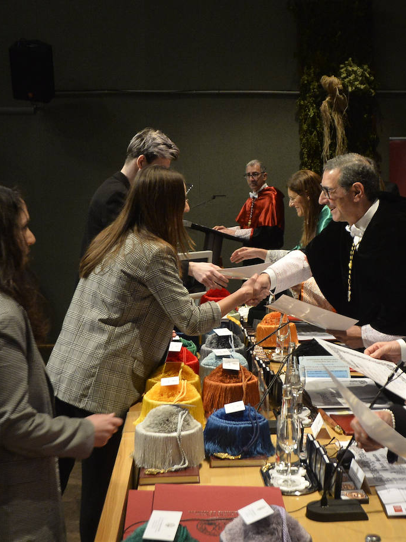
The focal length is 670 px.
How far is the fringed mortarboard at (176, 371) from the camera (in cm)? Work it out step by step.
Endpoints: (146, 381), (200, 382)
Actual size ≈ 18.6 cm
Size in the image = √((200 − 146)² + (382 − 381)²) = 54 px
Depth = focal length × actual size / size in the image = 670 × 18.6 / 54 = 230.8 cm
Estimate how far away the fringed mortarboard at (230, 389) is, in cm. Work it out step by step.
Endpoints: (202, 392), (259, 392)
Actual size ≈ 18.6 cm
Size in the image = 259 − 202 = 57 px
Depth = focal length × actual size / size in the image = 670 × 18.6 / 57 = 218.6 cm
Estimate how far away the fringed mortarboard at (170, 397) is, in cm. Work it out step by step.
Endpoints: (135, 420), (205, 422)
Actual size ≈ 21.8 cm
Size in the image = √((205 − 135)² + (422 − 420)²) = 70 px
Depth = focal length × actual size / size in the image = 670 × 21.8 / 70 = 208.7 cm
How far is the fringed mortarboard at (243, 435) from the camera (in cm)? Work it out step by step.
Endpoints: (203, 432), (270, 433)
Actual size ≈ 19.1 cm
Size in the image = √((270 − 203)² + (433 − 432)²) = 67 px
Depth = focal length × actual size / size in the image = 670 × 19.1 / 67 = 191.0 cm
